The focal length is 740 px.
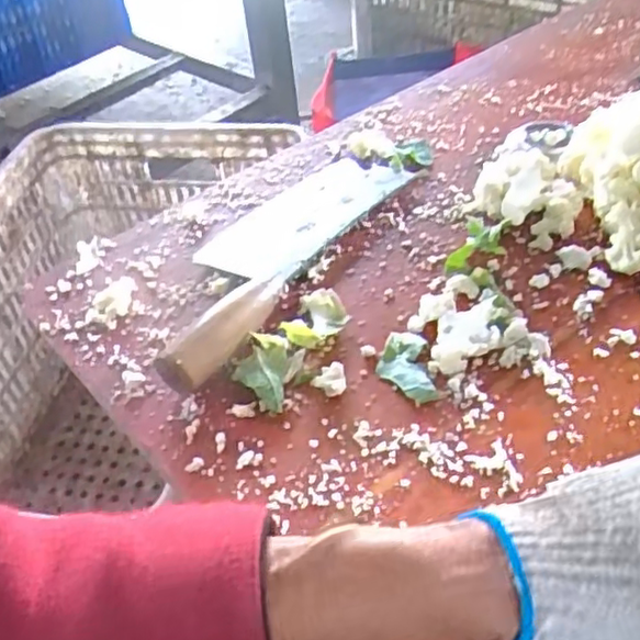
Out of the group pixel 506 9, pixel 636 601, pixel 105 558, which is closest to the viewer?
pixel 636 601

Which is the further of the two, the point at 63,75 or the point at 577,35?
the point at 63,75

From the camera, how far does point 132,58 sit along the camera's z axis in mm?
1406

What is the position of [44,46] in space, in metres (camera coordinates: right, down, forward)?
(-0.492, -0.488, 1.309)

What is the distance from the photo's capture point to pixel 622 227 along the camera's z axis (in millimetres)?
455

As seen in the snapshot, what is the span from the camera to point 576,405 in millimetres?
390

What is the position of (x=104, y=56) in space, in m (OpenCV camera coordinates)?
(-0.409, -0.501, 1.393)

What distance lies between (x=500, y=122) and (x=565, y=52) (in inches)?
5.16

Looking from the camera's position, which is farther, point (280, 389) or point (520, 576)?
point (280, 389)

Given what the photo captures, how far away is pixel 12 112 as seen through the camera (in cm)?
151.0

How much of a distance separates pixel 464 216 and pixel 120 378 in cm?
25.8

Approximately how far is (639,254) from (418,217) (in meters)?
0.150

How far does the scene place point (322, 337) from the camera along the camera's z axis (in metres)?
0.440

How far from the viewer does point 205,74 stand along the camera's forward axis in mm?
1313

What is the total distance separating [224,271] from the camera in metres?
0.497

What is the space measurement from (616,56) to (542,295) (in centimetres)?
34.0

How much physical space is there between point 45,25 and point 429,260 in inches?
42.24

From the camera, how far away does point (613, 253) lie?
45.8 cm

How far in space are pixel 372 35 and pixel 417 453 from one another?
0.979 metres

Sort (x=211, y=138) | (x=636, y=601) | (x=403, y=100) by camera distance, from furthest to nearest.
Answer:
(x=211, y=138), (x=403, y=100), (x=636, y=601)

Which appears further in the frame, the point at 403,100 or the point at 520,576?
the point at 403,100

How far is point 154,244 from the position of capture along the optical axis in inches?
21.27

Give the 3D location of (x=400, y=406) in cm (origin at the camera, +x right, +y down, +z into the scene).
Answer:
(4.4, 4.7, 40.3)
